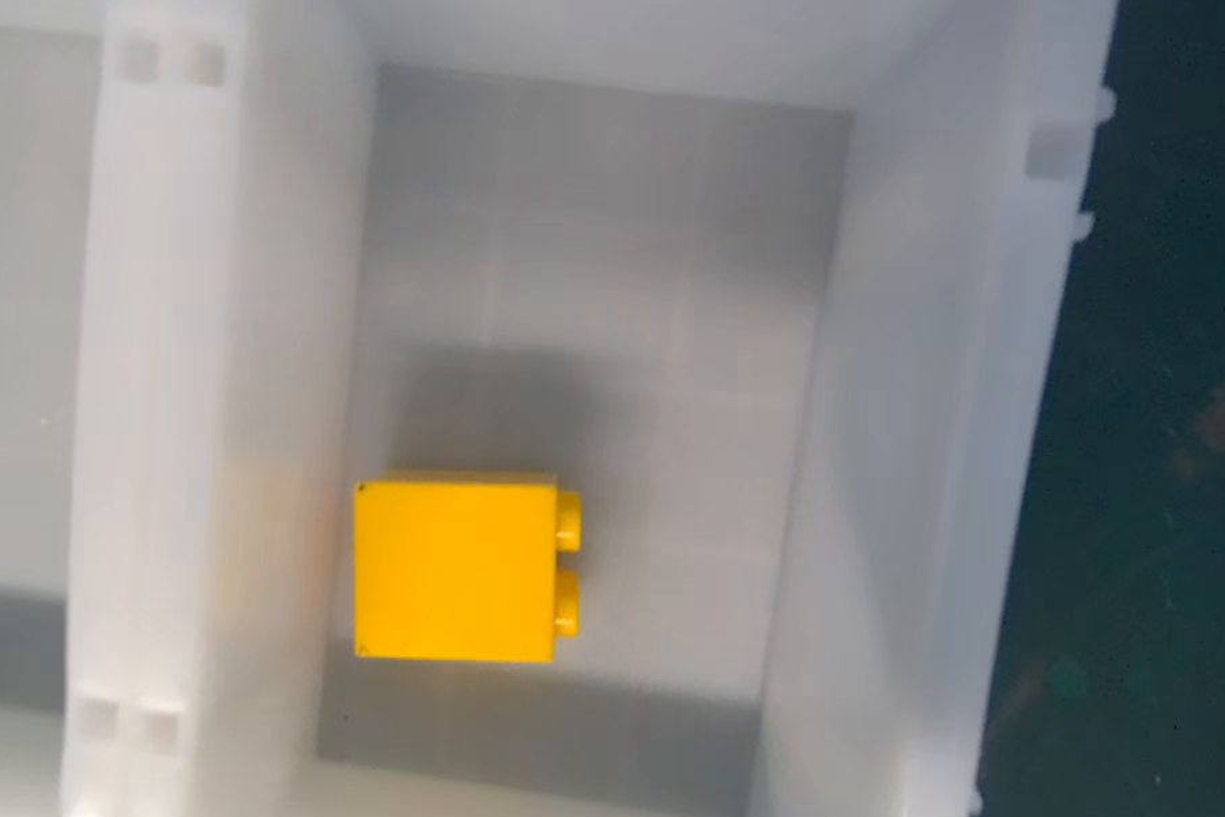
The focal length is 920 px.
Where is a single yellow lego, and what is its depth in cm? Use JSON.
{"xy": [458, 565], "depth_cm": 17.3}
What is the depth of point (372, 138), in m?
0.194
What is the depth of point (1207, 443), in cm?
19.1
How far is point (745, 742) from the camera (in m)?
0.205
